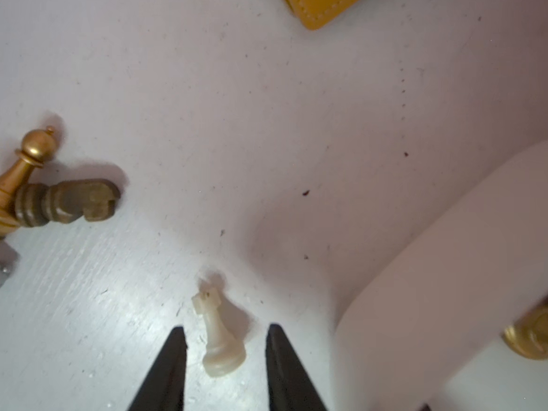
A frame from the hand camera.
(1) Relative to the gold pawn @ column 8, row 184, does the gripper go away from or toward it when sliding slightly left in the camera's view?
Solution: toward
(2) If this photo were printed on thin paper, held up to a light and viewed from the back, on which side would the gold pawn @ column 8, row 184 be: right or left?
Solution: right
